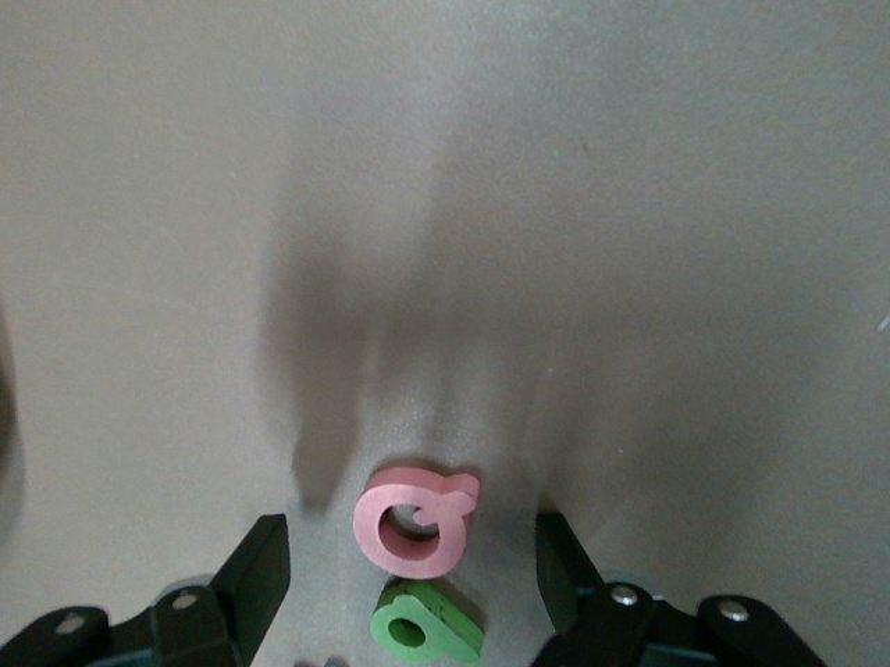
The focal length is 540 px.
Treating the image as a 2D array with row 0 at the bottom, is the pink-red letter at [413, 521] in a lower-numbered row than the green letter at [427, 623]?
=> no
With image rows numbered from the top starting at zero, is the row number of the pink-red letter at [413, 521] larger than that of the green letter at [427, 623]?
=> no
